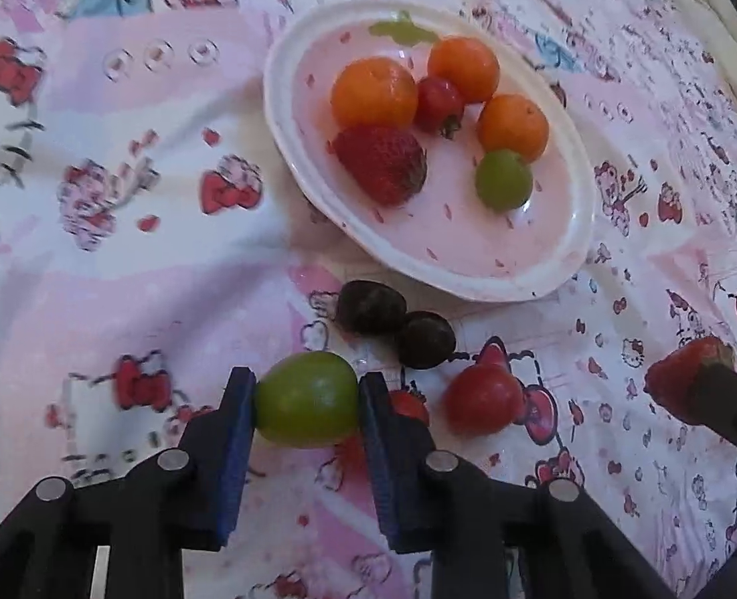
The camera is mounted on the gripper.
estimated depth of the green fruit at pixel (306,409) (cm):
11.3
the plate at pixel (557,271) distance to camera (cm):
19.3
distance from camera to the spot at pixel (650,306) (cm):
21.6
depth at the spot at pixel (270,58) (cm):
16.6
sensor-to-spot at pixel (430,476) distance (cm):
7.9
direct distance the green fruit at pixel (306,409)–the plate at pixel (557,271) (cm):
14.5
camera-nearest of the spot at pixel (600,297) and the spot at pixel (127,146):
spot at pixel (127,146)
